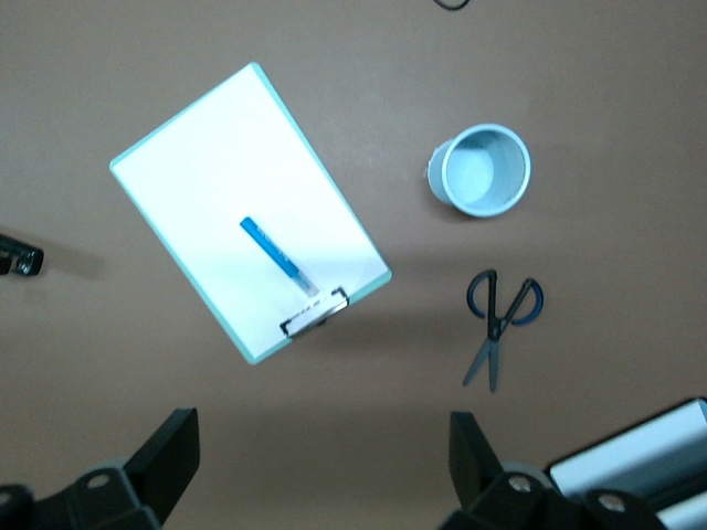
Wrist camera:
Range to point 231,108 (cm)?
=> The depth is 51.2 cm.
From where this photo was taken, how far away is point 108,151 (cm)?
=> 52.3 cm, roughly.
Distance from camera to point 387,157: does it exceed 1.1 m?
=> No
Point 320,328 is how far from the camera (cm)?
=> 55.8 cm, roughly.
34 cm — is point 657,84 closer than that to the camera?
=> No
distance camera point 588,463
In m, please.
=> 0.561 m.
